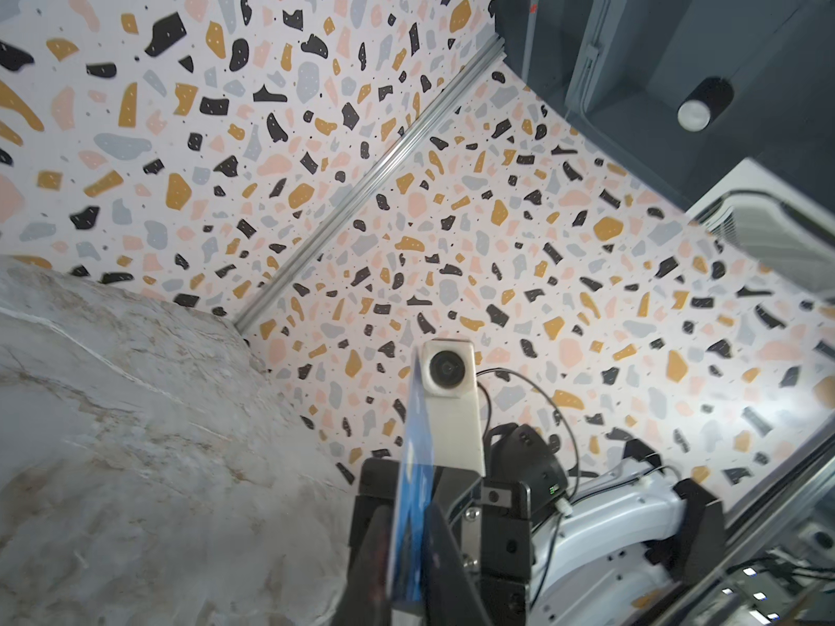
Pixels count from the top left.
Per the wrist feed, pointing the jaws at the blue credit card needs a move up.
